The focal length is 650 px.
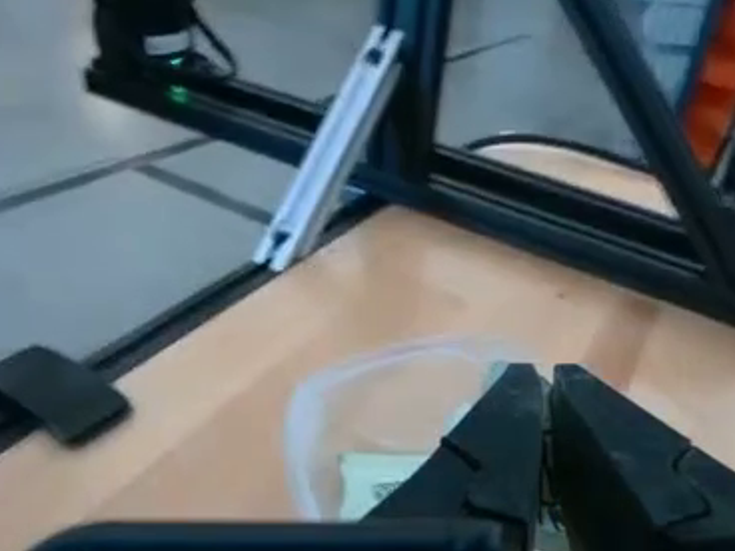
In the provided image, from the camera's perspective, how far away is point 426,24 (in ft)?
1.220

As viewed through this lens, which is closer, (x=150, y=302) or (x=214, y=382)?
(x=214, y=382)

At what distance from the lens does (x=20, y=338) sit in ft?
4.925

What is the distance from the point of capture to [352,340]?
0.994ft

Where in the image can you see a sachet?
(380, 488)

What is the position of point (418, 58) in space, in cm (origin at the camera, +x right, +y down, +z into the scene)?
(3.1, -12.7, 38.2)

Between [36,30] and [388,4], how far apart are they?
3.468m

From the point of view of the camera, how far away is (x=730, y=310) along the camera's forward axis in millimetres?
324

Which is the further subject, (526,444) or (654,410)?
(654,410)

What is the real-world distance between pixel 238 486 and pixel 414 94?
25.3 centimetres

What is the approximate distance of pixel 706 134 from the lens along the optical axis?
199.1cm

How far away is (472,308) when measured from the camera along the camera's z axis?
1.076 ft

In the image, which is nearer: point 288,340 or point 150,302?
point 288,340

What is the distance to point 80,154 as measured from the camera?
2.287 metres

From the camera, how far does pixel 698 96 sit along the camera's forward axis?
1.988 meters

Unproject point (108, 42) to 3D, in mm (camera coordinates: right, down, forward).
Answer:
(-188, -173, 520)

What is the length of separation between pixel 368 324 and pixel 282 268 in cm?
6.2

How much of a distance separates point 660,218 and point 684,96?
1.932 metres
